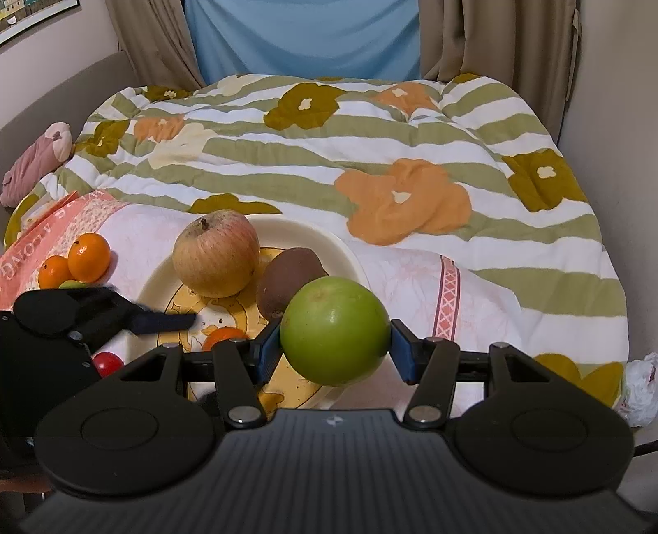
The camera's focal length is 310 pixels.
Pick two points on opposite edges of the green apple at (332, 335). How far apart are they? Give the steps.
Real size ~ 4.6 cm
Edge pixels: (306, 378), (363, 287)
Size in pixels = sqrt((363 - 306)**2 + (378 - 287)**2) = 107 px
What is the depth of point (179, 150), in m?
0.821
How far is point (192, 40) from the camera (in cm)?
115.8
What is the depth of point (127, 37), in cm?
105.6
